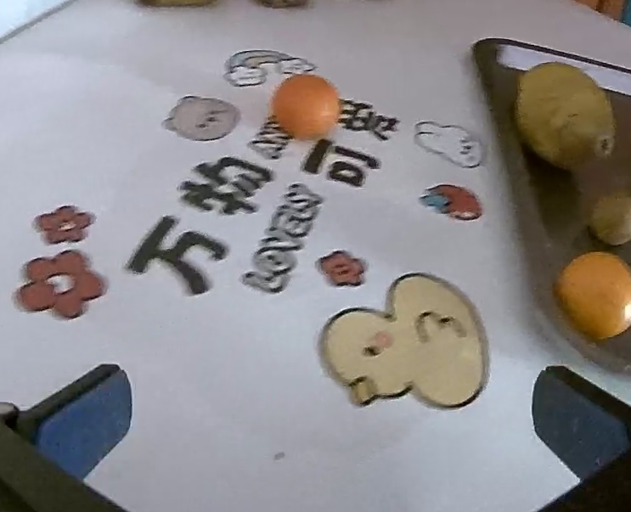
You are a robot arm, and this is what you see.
quick q: the surface at (257, 293) farther from cam than the surface at (312, 197)? (yes/no) Answer: no
what is distance between the surface at (257, 293) and the surface at (202, 227)
Tell me briefly. Answer: About 0.038 m, straight-line.
distance from camera to the surface at (3, 91)? Tell me briefly. Answer: Somewhere near 0.273 m.
Which is further into the scene, the surface at (25, 457) or the surface at (202, 227)? Tell me briefly. Answer: The surface at (202, 227), by depth.
Judge whether the surface at (296, 488) lies more than 0.08 m away from the camera. (yes/no) Answer: yes
